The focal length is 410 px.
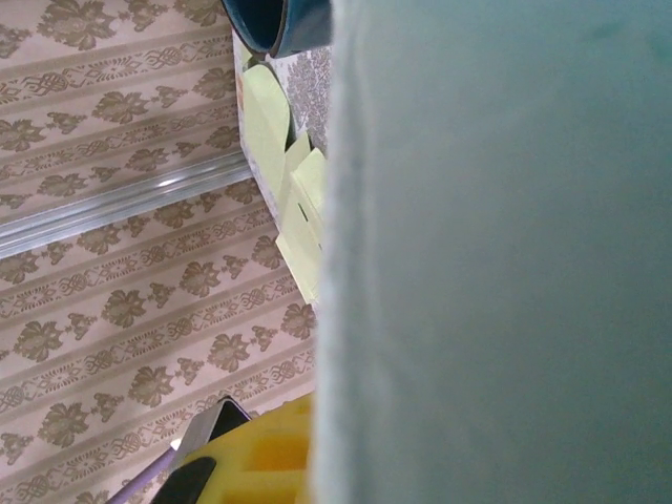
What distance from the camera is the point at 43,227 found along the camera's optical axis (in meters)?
0.690

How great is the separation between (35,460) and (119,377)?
15.8 cm

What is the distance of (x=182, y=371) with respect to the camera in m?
0.691

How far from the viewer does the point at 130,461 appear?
2.098ft

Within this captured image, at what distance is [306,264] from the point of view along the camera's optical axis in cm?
47.9

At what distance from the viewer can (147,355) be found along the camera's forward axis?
68.8 cm

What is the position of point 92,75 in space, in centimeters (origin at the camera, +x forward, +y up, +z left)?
(48.4, 21.1, 29.4)

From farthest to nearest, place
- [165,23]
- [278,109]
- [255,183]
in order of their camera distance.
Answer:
[255,183]
[165,23]
[278,109]

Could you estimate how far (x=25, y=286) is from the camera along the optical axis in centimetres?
68.2

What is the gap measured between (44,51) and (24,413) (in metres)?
0.536

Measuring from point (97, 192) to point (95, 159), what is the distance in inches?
4.01

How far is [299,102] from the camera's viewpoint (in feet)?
1.196

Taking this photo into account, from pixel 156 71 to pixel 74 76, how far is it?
0.306 ft

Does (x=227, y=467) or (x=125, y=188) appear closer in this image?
(x=227, y=467)

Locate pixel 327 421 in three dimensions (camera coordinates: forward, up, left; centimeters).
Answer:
(7.4, -3.1, 0.2)

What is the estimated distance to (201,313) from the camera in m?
0.723

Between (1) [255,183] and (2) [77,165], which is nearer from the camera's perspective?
(2) [77,165]
